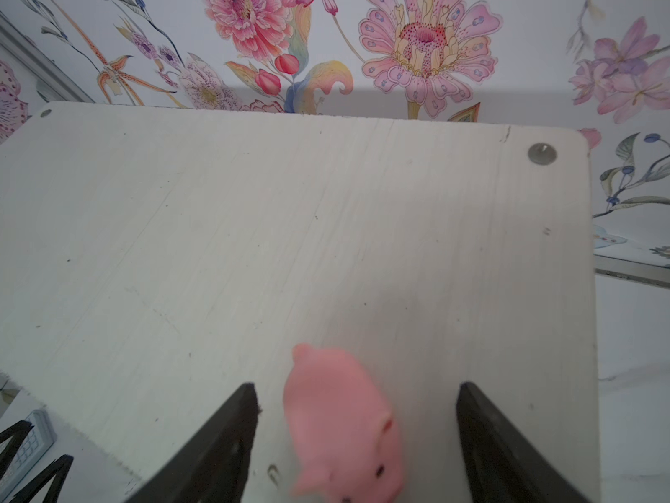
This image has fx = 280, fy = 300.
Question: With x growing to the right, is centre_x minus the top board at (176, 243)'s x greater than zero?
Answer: yes

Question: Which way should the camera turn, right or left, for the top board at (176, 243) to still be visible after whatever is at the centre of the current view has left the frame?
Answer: left

